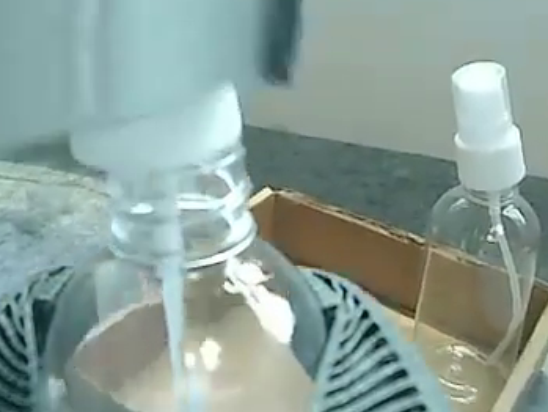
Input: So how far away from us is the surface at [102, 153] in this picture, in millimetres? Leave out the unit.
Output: 92
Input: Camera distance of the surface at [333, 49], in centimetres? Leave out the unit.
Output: 48.3
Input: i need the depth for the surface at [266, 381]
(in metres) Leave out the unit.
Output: 0.102
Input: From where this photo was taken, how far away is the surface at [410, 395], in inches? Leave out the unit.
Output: 3.6
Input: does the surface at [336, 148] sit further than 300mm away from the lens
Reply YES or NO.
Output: YES
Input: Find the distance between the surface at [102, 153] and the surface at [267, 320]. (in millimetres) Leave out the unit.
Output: 34
